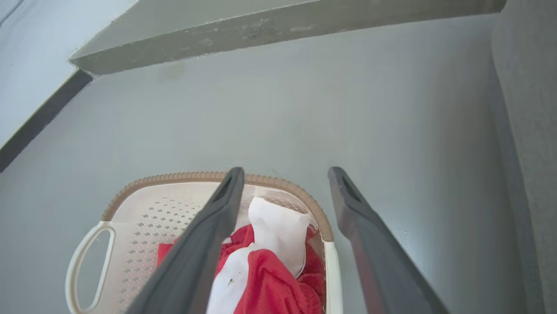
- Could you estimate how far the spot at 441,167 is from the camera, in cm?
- I'd say 29.0 cm.
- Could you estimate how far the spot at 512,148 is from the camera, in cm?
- I'd say 20.0 cm.
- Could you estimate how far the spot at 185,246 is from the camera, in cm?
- I'd say 6.8 cm.
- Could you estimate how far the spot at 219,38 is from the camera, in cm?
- I'd say 47.4 cm.
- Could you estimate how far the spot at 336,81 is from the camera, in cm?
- I'd say 39.0 cm.
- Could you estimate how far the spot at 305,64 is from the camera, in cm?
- I'd say 42.5 cm.
